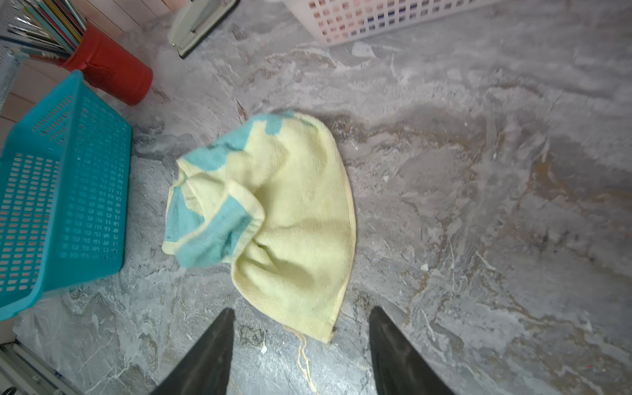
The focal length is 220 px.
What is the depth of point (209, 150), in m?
0.304
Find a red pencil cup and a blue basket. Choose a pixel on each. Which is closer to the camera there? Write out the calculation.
Red pencil cup: at (115, 71), depth ≈ 41.7 cm
Blue basket: at (64, 162), depth ≈ 31.2 cm
Comparison: 31.2 < 41.7
Closer: blue basket
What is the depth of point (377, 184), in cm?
23.2
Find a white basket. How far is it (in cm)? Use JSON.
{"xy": [339, 21], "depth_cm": 24.7}
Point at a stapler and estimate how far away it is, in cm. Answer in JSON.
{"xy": [200, 15], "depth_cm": 40.3}
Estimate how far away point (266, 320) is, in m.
0.246
